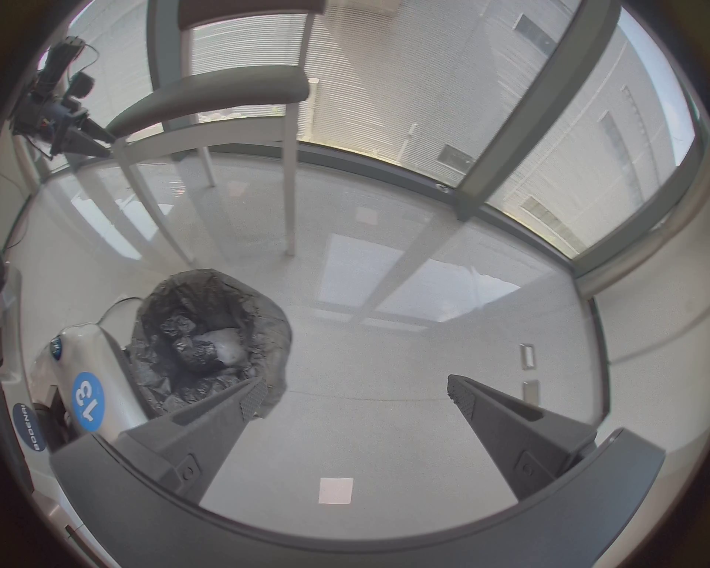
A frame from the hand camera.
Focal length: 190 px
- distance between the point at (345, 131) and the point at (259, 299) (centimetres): 83
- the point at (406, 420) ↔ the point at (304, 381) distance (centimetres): 29
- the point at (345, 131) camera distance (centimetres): 70
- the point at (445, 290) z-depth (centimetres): 65
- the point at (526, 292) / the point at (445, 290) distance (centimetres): 58
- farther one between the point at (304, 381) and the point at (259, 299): point at (304, 381)
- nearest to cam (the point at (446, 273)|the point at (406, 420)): point at (406, 420)
